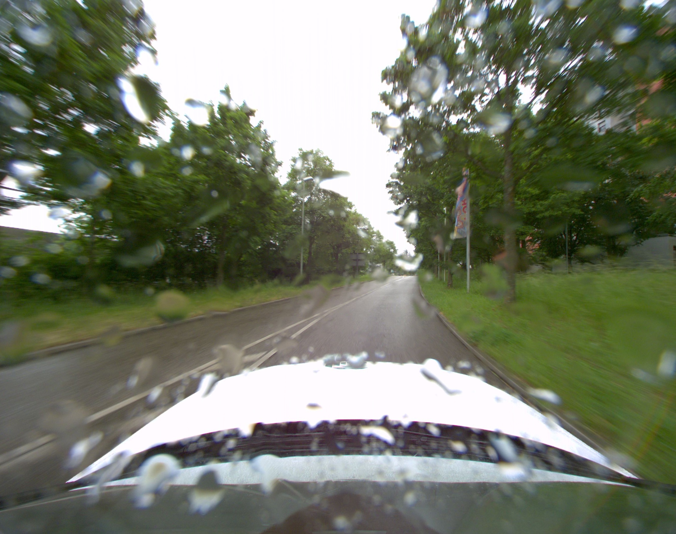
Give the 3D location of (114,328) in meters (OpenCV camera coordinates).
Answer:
(-5.47, 1.48, 6.06)

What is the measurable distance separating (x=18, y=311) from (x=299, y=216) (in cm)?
1746

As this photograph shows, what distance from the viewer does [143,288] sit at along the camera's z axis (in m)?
17.0

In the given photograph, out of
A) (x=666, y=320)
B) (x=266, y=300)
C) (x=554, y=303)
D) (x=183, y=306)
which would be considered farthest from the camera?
(x=266, y=300)

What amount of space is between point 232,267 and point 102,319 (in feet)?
71.5

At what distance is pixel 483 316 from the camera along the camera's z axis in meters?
6.54

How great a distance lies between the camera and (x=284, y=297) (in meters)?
13.7

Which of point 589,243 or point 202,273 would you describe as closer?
point 202,273

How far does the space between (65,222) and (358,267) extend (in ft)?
117

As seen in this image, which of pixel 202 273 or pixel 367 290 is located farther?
pixel 202 273

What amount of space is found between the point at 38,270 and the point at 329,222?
19.3 meters

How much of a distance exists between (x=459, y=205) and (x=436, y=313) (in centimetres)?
629

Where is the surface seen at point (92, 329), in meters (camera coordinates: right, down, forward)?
(-5.84, 1.47, 5.91)

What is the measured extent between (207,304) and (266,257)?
773 inches

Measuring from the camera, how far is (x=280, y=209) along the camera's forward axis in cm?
1552

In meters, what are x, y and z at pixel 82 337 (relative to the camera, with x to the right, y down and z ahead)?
(-5.51, 1.51, 5.35)

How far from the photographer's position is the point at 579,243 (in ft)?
92.4

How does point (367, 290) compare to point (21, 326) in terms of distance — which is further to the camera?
point (367, 290)

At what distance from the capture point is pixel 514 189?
734 cm

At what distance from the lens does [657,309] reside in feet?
15.0

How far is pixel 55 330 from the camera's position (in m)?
5.56

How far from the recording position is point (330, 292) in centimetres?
1849

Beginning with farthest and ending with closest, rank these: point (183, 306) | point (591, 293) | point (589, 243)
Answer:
point (589, 243) > point (183, 306) > point (591, 293)
